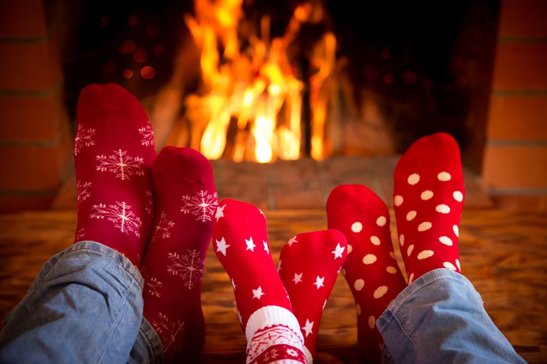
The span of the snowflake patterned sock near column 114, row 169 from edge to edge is 10 centimeters.
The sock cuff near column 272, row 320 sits 100 centimeters from the camera.
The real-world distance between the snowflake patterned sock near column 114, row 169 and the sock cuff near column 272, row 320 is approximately 34 centimeters.
